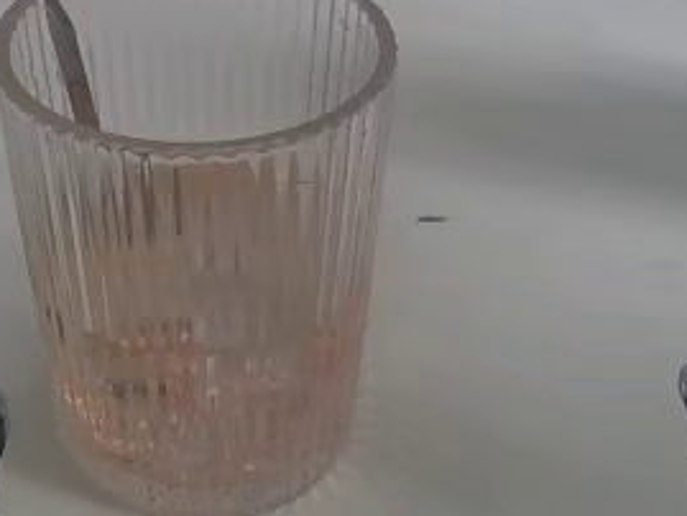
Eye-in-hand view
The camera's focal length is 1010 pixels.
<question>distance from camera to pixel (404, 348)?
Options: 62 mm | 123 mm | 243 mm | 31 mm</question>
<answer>243 mm</answer>
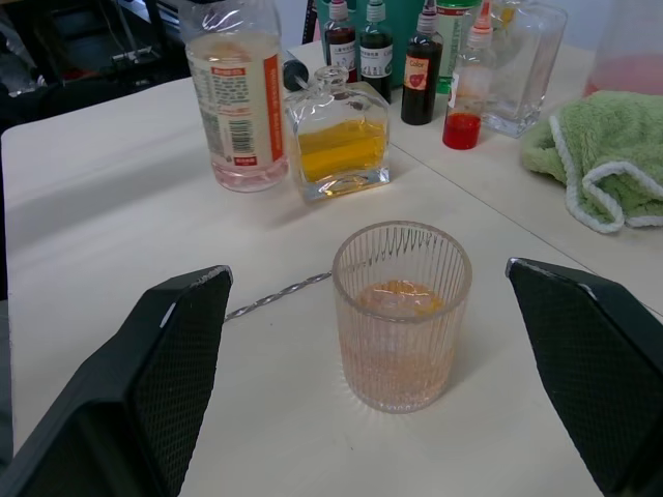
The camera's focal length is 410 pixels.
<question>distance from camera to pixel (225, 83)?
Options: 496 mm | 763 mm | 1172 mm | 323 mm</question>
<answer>323 mm</answer>
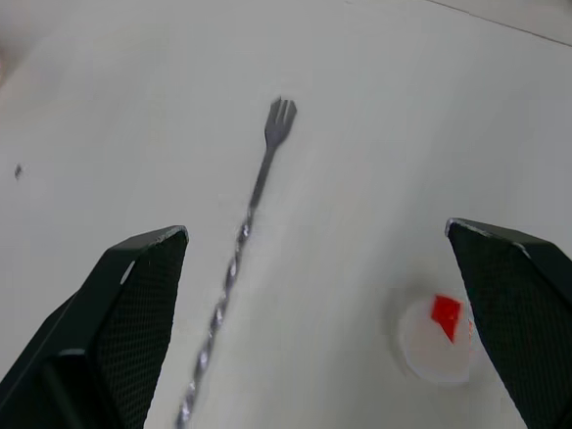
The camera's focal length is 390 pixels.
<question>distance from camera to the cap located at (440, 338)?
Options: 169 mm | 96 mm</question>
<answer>169 mm</answer>
